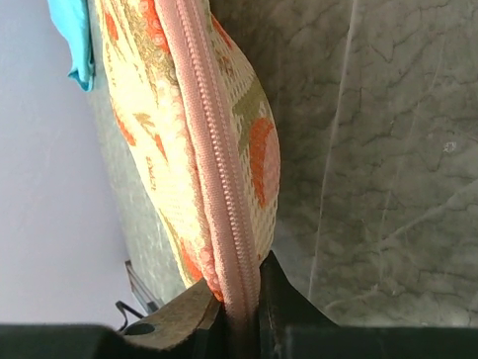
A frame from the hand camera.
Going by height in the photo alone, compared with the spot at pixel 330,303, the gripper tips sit higher.
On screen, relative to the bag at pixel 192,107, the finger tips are lower.
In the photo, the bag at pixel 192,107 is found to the left of the gripper.
